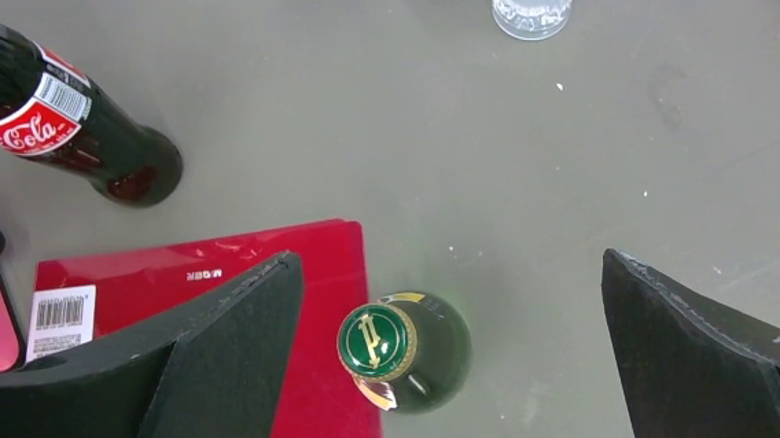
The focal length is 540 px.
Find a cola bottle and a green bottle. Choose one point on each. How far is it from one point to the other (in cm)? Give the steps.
Cola bottle: pixel (59, 121), depth ≈ 29.4 cm
Green bottle: pixel (404, 343), depth ≈ 19.1 cm
Difference across the image ≈ 22.1 cm
Depth difference = 29.4 - 19.1 = 10.3 cm
Total distance = √(difference across the image² + depth difference²) = √(22.1² + 10.3²) = 24.4 cm
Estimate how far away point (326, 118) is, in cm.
42.4
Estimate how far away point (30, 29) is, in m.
0.464
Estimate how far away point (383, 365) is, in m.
0.188
